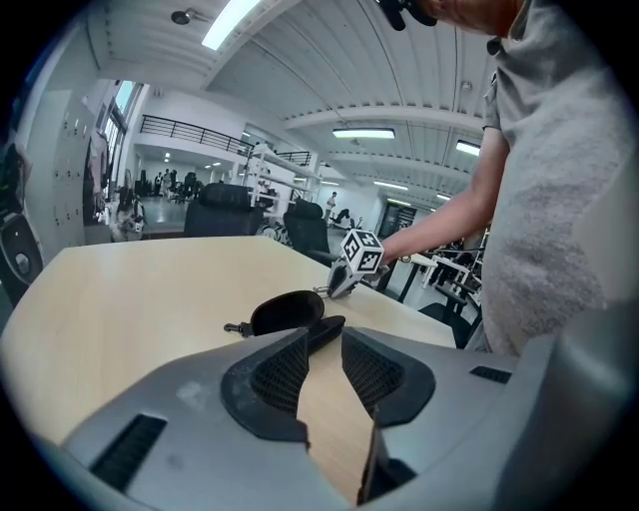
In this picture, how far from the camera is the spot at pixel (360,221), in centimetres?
494.1 centimetres
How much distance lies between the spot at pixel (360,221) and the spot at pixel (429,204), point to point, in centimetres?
243.9 centimetres
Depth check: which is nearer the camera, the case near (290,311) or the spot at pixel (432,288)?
the case near (290,311)
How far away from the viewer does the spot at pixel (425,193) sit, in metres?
4.207 metres
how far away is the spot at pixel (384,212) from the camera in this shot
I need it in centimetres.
496.6 centimetres
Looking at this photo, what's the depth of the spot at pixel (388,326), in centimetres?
35.7 centimetres
